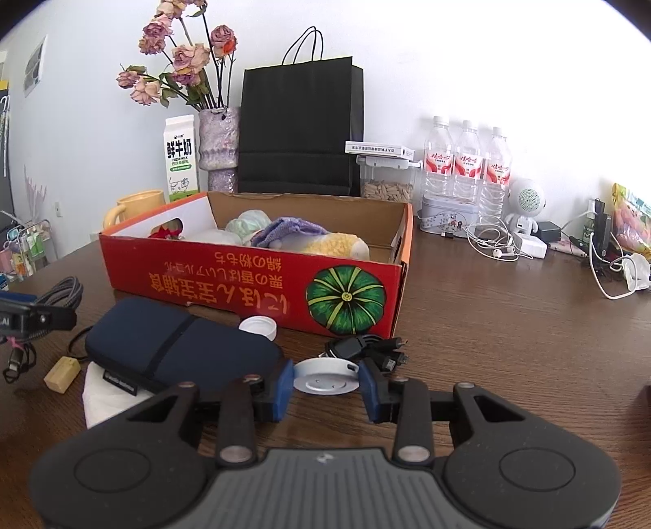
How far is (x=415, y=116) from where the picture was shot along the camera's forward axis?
0.54 m

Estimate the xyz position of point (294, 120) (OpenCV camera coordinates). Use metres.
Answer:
(-0.063, -0.341, 0.522)

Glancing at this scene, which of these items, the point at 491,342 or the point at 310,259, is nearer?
the point at 310,259

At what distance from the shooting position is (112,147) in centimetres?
81.5

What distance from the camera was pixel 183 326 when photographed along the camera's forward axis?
7.16 inches

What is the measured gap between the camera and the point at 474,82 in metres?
0.46

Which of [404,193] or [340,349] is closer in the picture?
[340,349]

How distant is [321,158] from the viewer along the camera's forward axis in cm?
53.8

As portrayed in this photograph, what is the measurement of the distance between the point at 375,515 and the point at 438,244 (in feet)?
1.54

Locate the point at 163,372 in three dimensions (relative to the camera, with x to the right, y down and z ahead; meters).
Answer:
(-0.094, 0.045, 0.152)

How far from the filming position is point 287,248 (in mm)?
291

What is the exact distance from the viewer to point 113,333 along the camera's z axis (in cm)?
16.3

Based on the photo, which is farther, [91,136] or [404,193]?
[91,136]

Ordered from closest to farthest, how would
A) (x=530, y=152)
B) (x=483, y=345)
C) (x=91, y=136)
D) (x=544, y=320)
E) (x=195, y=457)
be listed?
(x=195, y=457) → (x=483, y=345) → (x=544, y=320) → (x=530, y=152) → (x=91, y=136)

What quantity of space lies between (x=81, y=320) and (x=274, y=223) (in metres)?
0.23

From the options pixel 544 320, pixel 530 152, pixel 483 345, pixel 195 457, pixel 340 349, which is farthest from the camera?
pixel 530 152

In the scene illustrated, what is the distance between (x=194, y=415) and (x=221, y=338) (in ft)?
0.36

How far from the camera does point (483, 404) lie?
7.8cm

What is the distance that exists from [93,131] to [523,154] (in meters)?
1.44

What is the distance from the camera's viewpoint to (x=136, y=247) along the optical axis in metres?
0.25

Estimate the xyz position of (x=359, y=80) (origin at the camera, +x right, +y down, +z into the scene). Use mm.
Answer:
(66, -426, 492)

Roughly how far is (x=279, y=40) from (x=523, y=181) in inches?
25.06

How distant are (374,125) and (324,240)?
1.484ft
